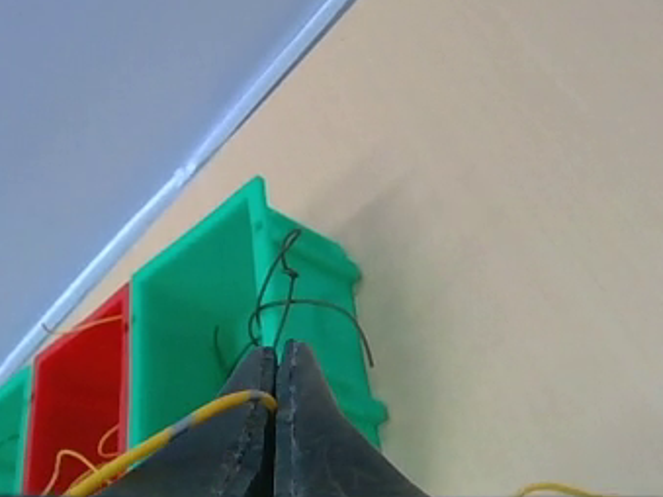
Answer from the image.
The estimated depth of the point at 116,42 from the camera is 57.9 centimetres.
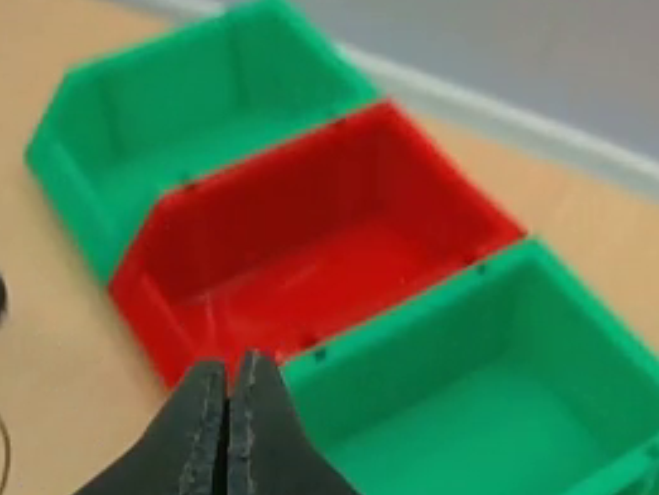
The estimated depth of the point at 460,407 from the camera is 50.8 centimetres.
